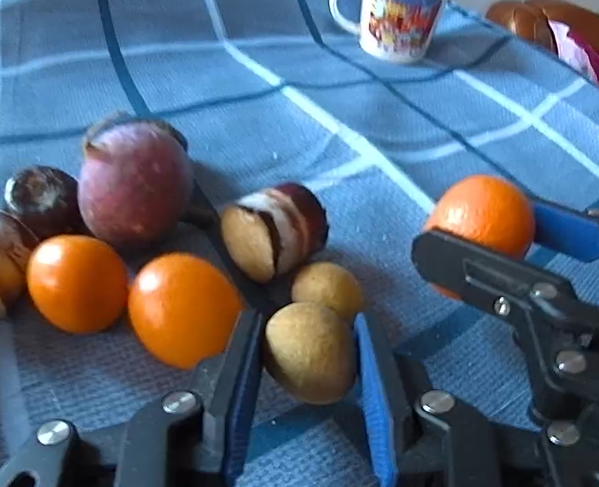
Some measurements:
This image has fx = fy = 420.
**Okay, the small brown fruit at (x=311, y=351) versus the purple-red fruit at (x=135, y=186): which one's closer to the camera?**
the small brown fruit

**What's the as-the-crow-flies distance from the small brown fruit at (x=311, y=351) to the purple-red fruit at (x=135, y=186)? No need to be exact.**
0.09 meters

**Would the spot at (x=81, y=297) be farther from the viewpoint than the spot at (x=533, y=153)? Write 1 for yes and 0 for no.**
0

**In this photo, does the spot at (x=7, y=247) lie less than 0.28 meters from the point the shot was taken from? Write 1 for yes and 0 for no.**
1

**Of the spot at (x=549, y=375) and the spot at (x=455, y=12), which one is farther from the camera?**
the spot at (x=455, y=12)

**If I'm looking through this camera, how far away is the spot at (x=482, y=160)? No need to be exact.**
0.28 meters

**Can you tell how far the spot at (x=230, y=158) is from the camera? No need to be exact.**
0.23 meters

